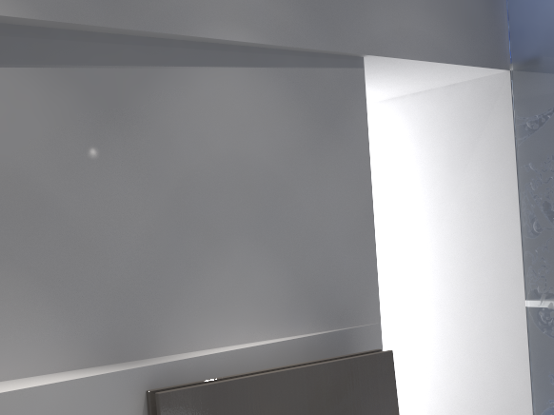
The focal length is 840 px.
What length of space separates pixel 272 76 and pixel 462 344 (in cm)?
194

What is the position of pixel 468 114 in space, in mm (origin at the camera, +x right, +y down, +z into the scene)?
(961, -465, 4327)

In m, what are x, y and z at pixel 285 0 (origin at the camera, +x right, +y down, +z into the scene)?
(0.03, -0.78, 3.23)

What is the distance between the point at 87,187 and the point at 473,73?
7.17 feet

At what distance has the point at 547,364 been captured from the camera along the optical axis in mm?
3982

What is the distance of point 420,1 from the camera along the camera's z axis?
374 centimetres

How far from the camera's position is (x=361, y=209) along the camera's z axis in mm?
3473

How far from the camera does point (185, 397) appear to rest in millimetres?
2647

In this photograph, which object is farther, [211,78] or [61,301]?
[211,78]

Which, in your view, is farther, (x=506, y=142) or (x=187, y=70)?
(x=506, y=142)

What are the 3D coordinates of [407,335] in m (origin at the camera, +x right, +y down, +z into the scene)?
(0.72, 0.71, 4.69)

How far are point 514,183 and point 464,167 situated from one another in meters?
0.31

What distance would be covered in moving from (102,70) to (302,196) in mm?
934

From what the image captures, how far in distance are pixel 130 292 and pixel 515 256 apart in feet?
6.92

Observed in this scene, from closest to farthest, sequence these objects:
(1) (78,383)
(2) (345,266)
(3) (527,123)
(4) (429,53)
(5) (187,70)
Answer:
(1) (78,383), (5) (187,70), (2) (345,266), (4) (429,53), (3) (527,123)

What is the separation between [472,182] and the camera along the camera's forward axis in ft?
14.2

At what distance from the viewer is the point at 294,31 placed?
326cm

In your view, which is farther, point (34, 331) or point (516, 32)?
point (516, 32)

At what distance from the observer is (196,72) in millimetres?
3018

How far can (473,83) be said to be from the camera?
430 centimetres

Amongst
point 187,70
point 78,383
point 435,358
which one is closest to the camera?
point 78,383

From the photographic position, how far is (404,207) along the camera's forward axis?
4.69m

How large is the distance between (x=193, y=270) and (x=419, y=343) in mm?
2052
